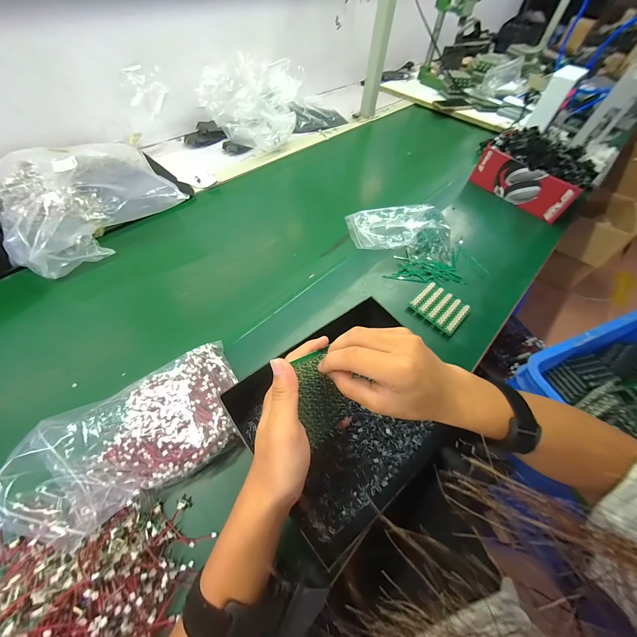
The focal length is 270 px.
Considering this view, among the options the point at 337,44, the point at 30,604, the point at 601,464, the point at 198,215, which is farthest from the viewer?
the point at 337,44

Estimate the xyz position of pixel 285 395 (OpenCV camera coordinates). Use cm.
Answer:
(-2.5, 5.8, 20.3)

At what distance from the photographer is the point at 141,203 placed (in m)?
0.49

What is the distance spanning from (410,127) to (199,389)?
54.52 inches

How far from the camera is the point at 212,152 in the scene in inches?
30.30

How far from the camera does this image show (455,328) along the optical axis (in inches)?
18.07

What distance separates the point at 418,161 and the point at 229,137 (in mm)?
909

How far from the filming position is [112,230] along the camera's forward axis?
20.90 inches

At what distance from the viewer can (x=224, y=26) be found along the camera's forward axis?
2.459 ft

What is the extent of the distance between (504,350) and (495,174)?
519 mm

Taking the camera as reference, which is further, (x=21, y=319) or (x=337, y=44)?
(x=337, y=44)

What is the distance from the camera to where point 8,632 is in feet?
0.65

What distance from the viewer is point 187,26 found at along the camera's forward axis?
0.73 metres

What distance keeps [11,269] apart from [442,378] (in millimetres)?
712

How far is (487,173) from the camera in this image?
71.9cm

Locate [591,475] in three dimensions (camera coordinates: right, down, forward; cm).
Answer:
(28.4, 16.4, 27.9)

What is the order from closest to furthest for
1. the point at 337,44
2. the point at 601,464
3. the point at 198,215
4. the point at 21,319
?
the point at 601,464 < the point at 21,319 < the point at 198,215 < the point at 337,44

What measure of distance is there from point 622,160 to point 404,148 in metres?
1.34

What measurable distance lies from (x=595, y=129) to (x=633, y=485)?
1053 millimetres

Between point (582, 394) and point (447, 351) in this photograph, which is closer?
point (447, 351)

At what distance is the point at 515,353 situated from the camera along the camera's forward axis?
2.804 feet

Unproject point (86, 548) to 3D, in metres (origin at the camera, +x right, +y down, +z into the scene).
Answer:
(-0.213, 0.212, 0.245)

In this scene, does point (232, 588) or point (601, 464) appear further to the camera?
point (601, 464)
